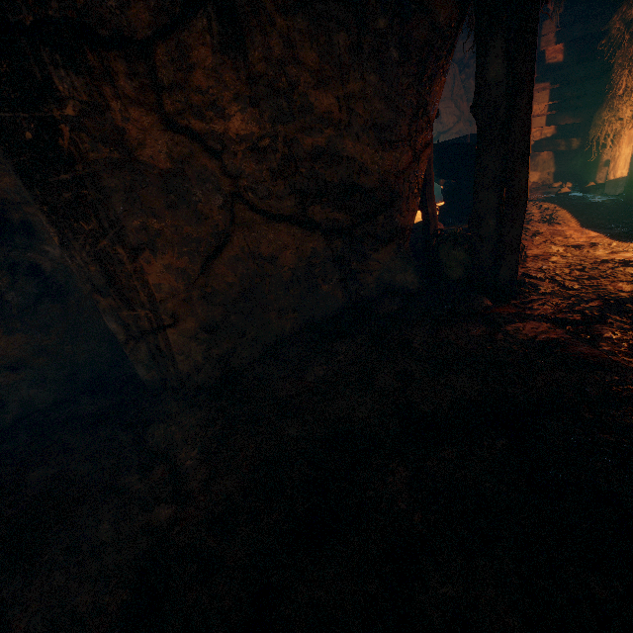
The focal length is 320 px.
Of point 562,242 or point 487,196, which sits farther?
point 562,242

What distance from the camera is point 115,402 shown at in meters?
3.95

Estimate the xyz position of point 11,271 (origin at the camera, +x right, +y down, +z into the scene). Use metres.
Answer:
(-4.07, -0.60, 4.23)

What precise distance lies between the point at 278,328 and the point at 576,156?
27.2 ft

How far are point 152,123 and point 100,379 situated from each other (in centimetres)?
353

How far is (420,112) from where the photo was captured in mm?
3574

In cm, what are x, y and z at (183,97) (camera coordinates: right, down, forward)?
(-119, -195, 282)

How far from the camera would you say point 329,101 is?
3.14 metres

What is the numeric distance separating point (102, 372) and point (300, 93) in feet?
14.6

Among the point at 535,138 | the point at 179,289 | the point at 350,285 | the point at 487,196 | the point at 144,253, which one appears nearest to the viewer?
the point at 144,253

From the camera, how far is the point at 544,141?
7.57m

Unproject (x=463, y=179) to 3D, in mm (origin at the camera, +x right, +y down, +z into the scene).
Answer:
(3051, -2845, 6574)

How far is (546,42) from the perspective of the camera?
6.84m

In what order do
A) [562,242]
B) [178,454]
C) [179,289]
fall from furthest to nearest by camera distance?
[562,242], [179,289], [178,454]

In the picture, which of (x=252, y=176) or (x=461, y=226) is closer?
(x=252, y=176)

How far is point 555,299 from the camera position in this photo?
12.4 ft

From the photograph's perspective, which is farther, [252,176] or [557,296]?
[557,296]

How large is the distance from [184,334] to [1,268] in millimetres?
2927

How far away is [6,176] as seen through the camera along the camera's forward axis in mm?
3754

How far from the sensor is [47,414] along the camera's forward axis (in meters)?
3.98

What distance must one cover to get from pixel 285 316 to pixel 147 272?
5.36 feet

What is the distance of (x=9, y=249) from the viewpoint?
4.19 m

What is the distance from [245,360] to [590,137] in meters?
7.91
